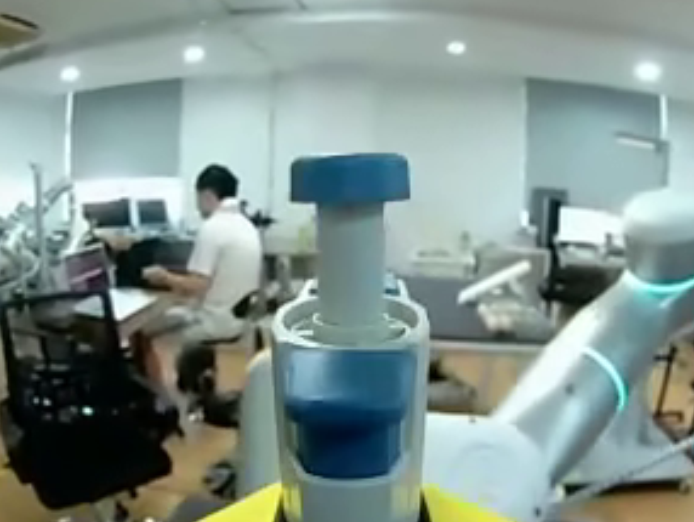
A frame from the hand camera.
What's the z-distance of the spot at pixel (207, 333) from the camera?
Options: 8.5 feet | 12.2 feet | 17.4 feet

8.5 feet

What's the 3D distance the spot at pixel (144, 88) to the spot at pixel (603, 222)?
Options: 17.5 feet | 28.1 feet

17.5 feet

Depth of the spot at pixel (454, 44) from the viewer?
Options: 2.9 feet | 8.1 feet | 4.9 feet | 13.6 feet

13.6 feet

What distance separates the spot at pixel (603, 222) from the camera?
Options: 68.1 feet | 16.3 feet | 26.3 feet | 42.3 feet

16.3 feet

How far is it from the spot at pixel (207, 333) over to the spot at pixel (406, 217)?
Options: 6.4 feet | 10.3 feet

10.3 feet

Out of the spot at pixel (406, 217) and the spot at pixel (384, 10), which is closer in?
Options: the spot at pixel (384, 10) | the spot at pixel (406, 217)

the spot at pixel (384, 10)

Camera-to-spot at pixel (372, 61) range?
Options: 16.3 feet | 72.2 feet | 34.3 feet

16.3 feet

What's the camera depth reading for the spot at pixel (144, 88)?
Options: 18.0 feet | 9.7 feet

18.0 feet

